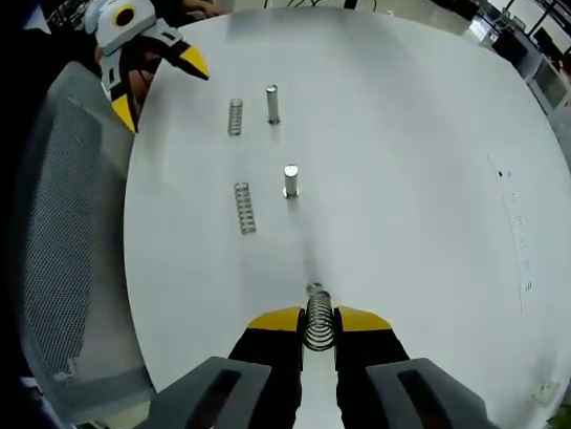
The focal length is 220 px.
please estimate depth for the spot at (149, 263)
0.221 metres
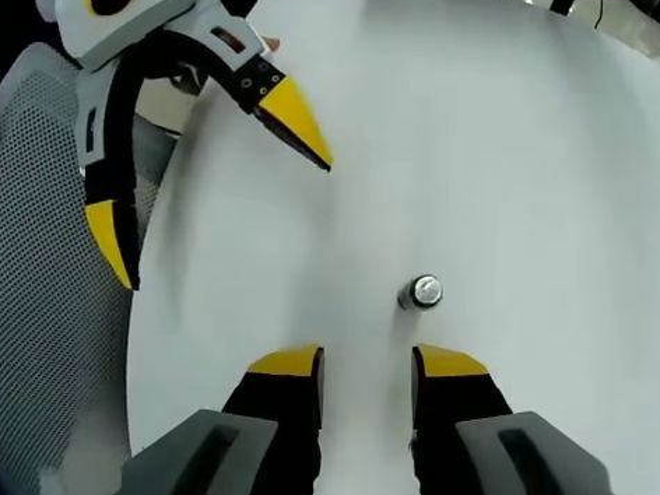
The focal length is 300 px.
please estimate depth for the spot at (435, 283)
0.148 metres
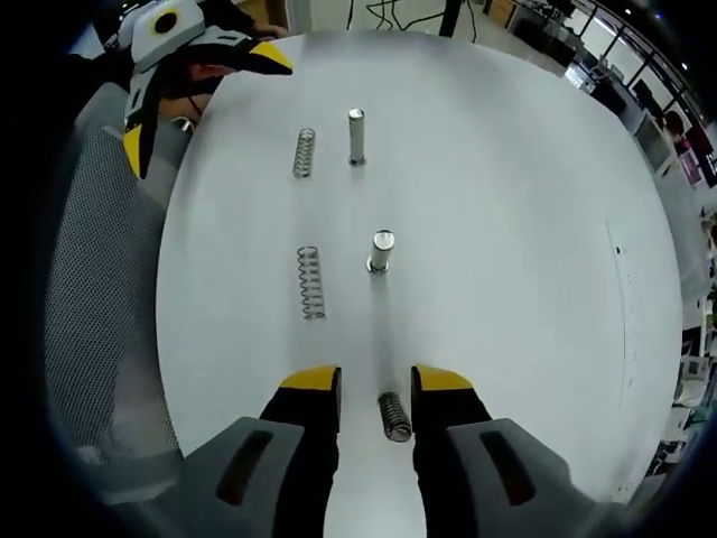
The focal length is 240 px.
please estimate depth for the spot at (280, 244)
0.183 metres
